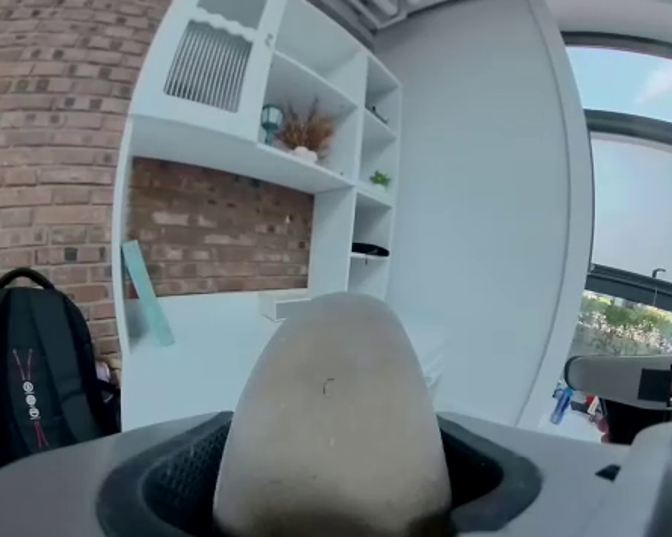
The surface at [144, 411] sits 226 mm from the camera.
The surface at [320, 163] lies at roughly 919 mm from the camera.
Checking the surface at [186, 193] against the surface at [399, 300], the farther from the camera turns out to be the surface at [399, 300].
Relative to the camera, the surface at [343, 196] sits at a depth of 869 mm.
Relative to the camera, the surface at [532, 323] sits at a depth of 745 mm.
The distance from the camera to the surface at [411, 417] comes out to 68 mm.
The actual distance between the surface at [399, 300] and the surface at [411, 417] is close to 992 mm.
